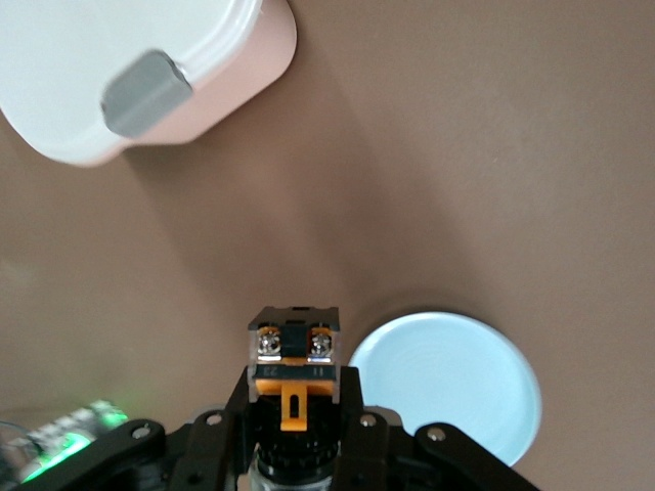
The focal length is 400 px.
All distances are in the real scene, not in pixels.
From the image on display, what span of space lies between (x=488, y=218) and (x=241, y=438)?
30.7 cm

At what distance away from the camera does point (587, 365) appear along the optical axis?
1.180 ft

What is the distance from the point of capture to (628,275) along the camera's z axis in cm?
33.7

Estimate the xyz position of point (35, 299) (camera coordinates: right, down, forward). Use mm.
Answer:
(-410, 73, 545)

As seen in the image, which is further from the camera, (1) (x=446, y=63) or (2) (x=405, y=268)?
(2) (x=405, y=268)

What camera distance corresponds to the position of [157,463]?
4.13 inches

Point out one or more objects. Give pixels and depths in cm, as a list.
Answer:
- orange switch [294, 364]: 12.3 cm

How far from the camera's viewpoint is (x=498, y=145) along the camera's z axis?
1.141 ft

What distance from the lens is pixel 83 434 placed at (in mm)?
540

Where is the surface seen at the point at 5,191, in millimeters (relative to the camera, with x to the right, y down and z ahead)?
(-432, -74, 522)

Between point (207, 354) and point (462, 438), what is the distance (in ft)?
1.39

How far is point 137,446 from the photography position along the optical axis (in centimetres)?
10.4

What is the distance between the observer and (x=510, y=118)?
341mm

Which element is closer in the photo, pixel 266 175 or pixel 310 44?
pixel 310 44

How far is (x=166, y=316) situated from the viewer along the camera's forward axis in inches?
19.18

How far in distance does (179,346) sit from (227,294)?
0.10 metres

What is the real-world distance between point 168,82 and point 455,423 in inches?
15.68

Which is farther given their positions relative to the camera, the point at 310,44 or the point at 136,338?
the point at 136,338
